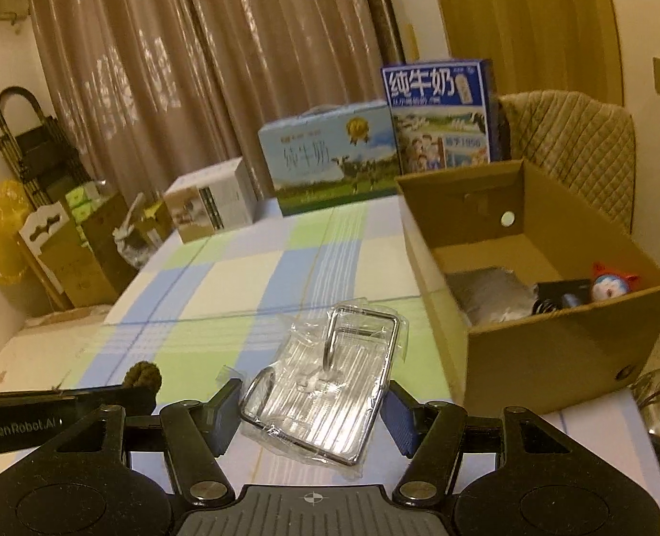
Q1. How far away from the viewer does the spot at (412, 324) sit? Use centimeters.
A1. 43 cm.

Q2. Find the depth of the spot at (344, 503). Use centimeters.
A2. 5 cm.

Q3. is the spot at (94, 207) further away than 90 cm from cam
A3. Yes.

